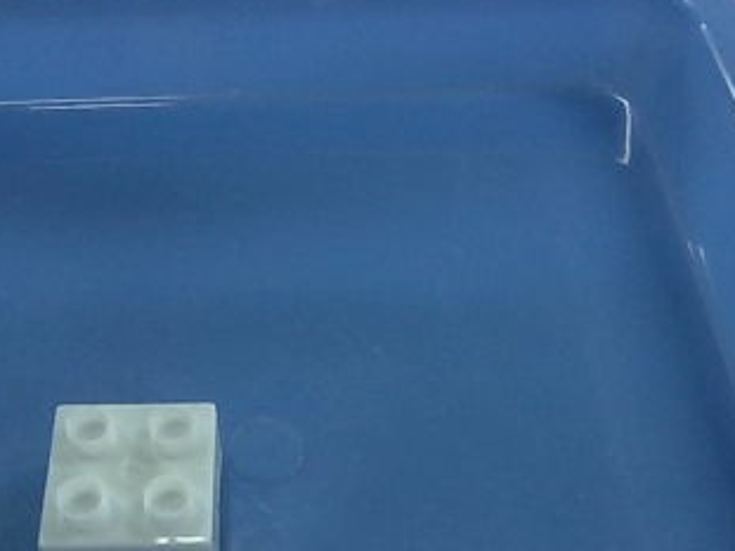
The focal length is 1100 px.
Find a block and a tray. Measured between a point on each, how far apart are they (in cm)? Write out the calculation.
Block: at (131, 483), depth ≈ 21.0 cm
Tray: at (488, 235), depth ≈ 27.6 cm
Offset across the image ≈ 9.6 cm
Depth offset = 27.6 − 21.0 = 6.6 cm
Total distance = √(offset across the image² + depth offset²) = √(9.6² + 6.6²) = 11.6 cm
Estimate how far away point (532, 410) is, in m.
0.246
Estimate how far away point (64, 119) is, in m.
0.296
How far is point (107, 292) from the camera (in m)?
0.263
